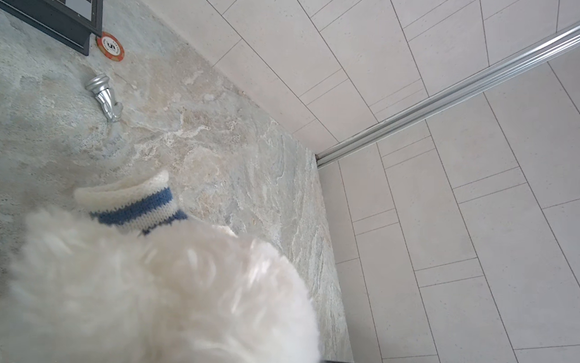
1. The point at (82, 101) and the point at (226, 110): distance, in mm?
297 millimetres.
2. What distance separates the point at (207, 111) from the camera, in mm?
556 millimetres.
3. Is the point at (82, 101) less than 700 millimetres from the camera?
Yes.
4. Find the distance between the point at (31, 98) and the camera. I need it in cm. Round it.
29 centimetres.
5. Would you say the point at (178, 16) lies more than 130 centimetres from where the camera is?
No.
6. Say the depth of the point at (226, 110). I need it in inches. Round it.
24 inches.
